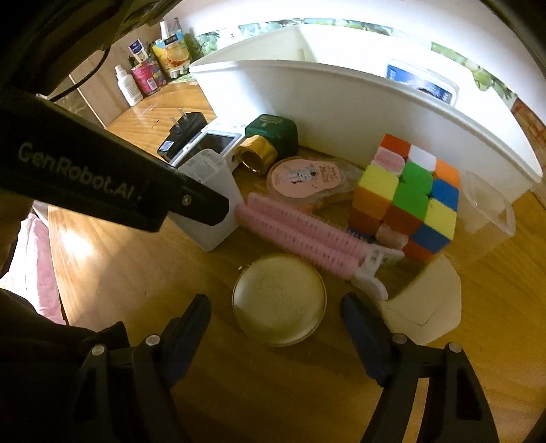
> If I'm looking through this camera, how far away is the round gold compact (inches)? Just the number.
4.5
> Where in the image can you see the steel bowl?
Not in this picture.
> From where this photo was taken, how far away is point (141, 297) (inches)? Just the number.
5.7
